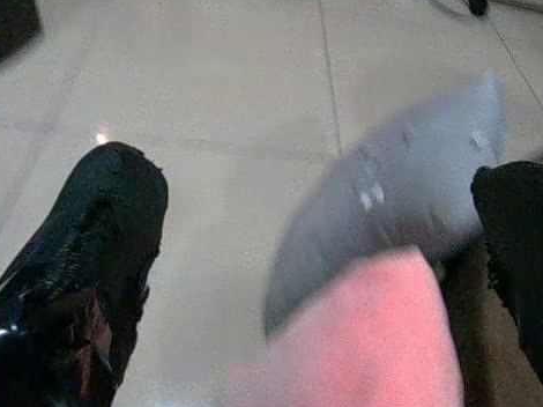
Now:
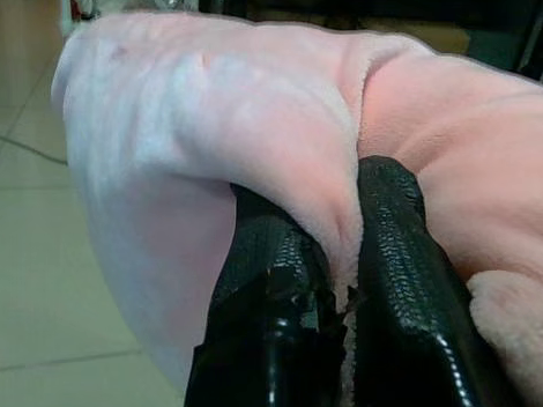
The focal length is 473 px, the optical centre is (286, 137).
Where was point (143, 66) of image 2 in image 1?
out of view
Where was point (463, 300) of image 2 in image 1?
on the gripper
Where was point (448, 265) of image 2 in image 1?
on the gripper
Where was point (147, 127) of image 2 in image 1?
out of view
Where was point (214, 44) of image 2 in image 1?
out of view
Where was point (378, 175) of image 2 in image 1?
on the gripper
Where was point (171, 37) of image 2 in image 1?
out of view
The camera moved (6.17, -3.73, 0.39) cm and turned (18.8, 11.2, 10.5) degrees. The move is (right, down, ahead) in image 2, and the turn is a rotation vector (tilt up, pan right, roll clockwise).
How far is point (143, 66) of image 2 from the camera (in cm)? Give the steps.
Same point in image 1: out of view, so can't triangulate
Depth ≈ 12.8 cm
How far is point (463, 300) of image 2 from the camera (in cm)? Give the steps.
Same point in image 1: it moves with the camera, so can't triangulate
Depth ≈ 6.0 cm
